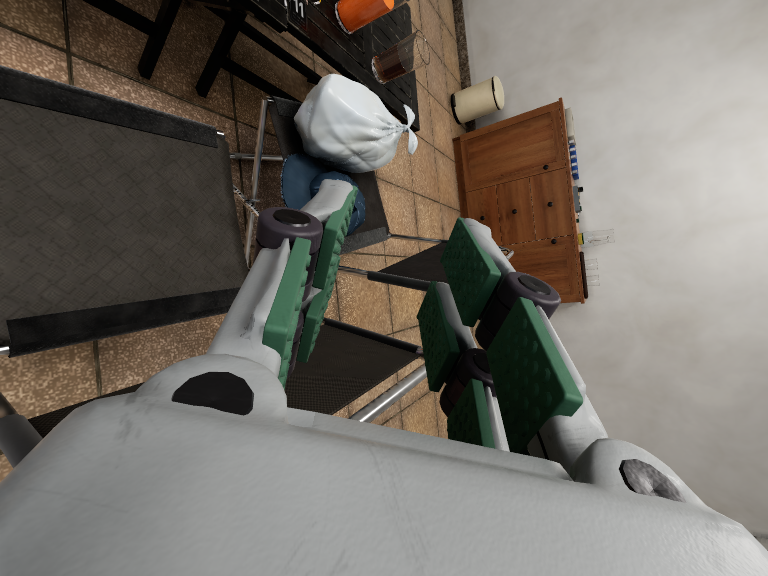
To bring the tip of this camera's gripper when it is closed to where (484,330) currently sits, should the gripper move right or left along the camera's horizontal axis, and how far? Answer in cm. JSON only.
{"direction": "right", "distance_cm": 2.7}

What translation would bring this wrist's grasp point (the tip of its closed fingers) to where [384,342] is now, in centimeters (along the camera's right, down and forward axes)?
(-0.1, 9.5, 44.4)

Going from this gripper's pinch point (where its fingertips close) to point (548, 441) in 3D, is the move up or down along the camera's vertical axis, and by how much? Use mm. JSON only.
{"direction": "down", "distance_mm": 30}

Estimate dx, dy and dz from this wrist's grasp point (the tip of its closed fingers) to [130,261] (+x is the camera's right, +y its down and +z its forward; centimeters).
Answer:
(-41.0, -3.9, 42.1)

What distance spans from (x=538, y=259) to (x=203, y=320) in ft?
7.29

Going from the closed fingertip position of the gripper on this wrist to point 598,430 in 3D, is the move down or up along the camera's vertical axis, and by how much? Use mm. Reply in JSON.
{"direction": "down", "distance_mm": 29}

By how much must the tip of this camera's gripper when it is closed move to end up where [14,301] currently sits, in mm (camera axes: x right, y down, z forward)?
(-474, 21, 307)

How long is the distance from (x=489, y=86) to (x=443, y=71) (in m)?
0.39

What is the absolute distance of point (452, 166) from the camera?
2.71 m

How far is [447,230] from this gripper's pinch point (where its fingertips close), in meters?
2.45

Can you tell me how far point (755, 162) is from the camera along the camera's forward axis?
2131 mm

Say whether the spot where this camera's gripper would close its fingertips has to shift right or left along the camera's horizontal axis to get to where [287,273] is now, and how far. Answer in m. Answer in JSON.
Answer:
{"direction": "left", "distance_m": 0.021}

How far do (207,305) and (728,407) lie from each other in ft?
10.32

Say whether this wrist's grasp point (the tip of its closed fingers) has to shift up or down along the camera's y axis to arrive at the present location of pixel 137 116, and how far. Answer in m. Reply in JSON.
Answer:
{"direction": "up", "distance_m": 0.283}

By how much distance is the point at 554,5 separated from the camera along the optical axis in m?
2.68

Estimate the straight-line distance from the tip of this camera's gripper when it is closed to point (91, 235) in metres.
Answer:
0.59

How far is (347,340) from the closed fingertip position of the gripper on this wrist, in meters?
0.46

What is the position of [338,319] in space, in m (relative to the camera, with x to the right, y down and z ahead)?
(-0.186, 0.129, 1.399)

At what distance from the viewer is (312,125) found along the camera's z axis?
0.78 metres

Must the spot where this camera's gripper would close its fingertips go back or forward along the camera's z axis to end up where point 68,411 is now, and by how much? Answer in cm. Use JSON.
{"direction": "forward", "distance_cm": 19.4}
